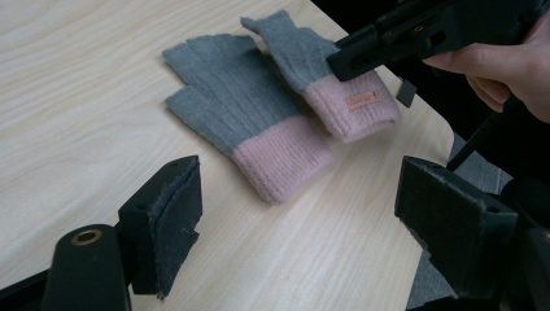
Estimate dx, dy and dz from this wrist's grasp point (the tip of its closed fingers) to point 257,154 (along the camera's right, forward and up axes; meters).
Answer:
(-0.022, 0.093, 0.008)

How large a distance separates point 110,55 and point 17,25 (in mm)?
60

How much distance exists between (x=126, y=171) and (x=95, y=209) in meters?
0.03

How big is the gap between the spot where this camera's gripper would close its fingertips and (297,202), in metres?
0.11

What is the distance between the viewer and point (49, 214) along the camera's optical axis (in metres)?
0.16

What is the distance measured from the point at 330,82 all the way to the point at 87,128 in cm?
17.5

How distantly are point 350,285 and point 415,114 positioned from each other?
0.23m

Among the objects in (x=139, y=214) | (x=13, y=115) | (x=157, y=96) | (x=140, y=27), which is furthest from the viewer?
(x=140, y=27)

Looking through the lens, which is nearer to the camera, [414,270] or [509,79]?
[509,79]

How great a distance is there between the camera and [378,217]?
0.25 metres

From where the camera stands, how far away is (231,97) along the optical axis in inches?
9.06

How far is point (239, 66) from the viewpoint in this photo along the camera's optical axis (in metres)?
0.25

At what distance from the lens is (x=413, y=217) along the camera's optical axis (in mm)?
91

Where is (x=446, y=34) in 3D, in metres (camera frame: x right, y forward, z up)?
(0.100, 0.163, 0.071)

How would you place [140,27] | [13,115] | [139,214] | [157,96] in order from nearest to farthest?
1. [139,214]
2. [13,115]
3. [157,96]
4. [140,27]

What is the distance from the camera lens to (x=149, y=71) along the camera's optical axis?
22.3 cm

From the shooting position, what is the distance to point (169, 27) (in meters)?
0.25

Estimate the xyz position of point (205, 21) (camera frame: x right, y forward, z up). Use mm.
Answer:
(-68, 272, 131)

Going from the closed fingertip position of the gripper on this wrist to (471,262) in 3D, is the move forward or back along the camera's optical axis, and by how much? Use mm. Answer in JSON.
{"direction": "back", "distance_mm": 45}

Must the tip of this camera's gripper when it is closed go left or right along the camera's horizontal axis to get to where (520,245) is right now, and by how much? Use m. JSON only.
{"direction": "right", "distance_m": 0.046}

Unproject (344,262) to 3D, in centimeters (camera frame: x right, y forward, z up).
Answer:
(5.3, 21.6, -8.2)

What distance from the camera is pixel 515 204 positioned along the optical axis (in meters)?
0.29

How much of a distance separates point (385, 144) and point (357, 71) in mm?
110

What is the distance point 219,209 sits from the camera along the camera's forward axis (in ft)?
0.65

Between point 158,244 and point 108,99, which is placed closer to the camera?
point 158,244

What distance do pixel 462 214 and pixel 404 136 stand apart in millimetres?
264
